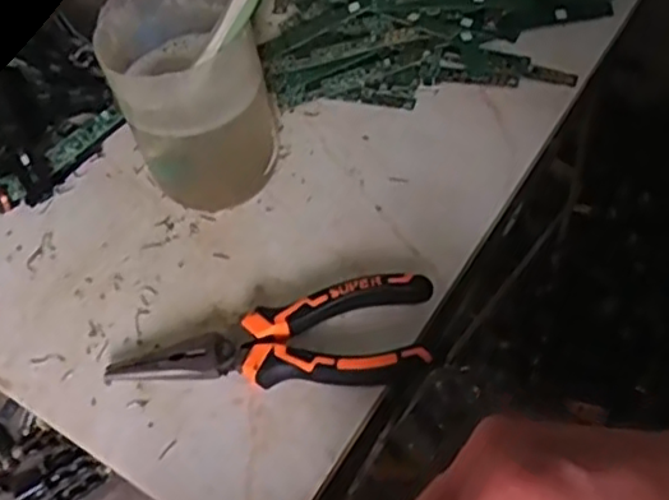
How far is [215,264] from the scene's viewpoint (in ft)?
1.342

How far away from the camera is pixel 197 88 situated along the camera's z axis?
371mm

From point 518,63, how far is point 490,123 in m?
0.051

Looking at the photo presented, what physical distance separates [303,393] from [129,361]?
0.086 m

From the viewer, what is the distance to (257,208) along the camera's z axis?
429 millimetres

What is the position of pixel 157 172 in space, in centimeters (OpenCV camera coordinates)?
(-9.6, -4.2, 41.4)

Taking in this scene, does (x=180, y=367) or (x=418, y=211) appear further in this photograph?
(x=418, y=211)

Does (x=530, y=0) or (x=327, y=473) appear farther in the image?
(x=530, y=0)

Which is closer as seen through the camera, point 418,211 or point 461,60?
point 418,211

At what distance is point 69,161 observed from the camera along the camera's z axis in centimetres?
44.7

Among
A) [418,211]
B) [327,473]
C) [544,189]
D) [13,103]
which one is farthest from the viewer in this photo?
[544,189]

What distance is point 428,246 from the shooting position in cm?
40.2

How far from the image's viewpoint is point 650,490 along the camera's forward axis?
23.8 centimetres

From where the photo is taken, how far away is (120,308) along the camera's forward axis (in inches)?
15.64

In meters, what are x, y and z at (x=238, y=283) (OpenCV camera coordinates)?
(-0.050, 0.018, 0.400)

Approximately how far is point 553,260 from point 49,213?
540mm

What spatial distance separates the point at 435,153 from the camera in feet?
1.442

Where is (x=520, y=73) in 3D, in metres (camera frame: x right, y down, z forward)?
(0.114, -0.109, 0.467)

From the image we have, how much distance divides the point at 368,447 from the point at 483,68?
0.809 ft

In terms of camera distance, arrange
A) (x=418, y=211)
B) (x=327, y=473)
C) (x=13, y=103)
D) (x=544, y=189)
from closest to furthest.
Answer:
(x=327, y=473) → (x=418, y=211) → (x=13, y=103) → (x=544, y=189)

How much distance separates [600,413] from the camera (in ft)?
2.487

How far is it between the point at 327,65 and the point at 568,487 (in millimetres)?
314

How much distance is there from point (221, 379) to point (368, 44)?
22.4cm
